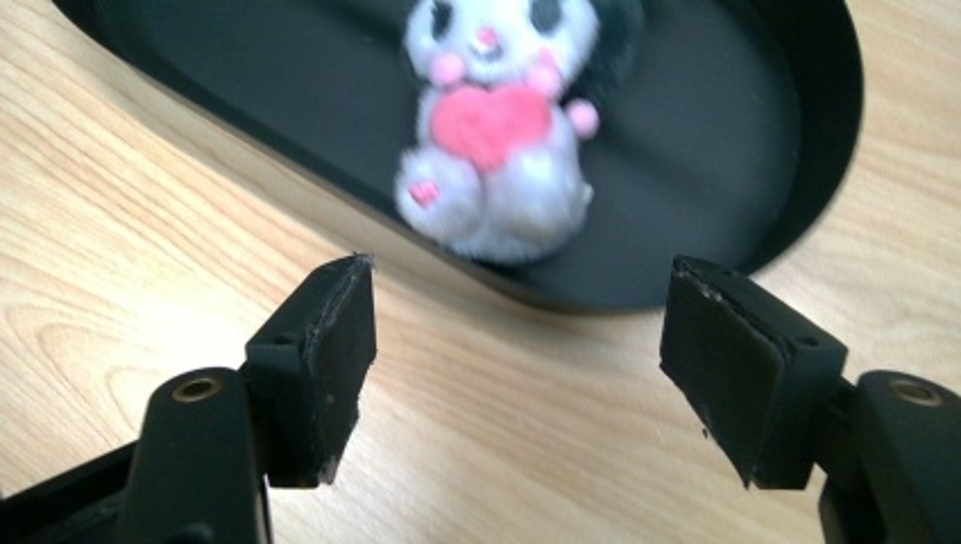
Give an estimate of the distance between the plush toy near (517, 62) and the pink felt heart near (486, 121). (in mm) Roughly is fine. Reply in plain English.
Straight-line distance, the plush toy near (517, 62) to the pink felt heart near (486, 121): 22mm.
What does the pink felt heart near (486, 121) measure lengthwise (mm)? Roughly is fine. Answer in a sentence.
The longest visible dimension of the pink felt heart near (486, 121) is 31mm.
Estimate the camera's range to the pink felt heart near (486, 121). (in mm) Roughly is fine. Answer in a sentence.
Along the camera's viewing axis, the pink felt heart near (486, 121) is 127mm out.
